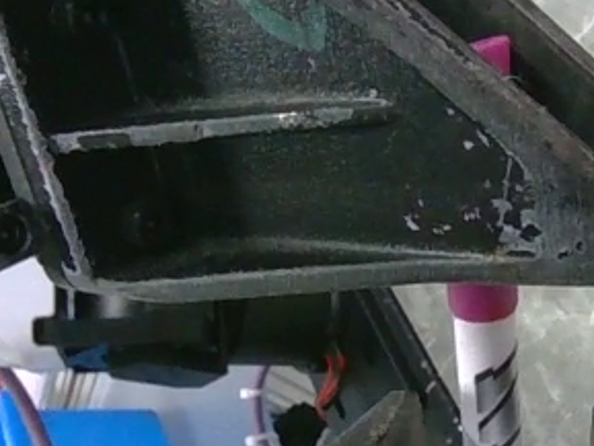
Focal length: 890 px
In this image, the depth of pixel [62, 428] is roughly 71.3 cm.
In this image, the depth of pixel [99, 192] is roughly 13.9 cm.
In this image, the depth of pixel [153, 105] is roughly 14.0 cm.
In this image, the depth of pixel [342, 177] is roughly 12.7 cm.
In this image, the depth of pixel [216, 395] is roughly 65.7 cm.
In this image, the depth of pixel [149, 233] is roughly 14.5 cm.
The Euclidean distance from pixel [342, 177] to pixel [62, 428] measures 63.1 cm.
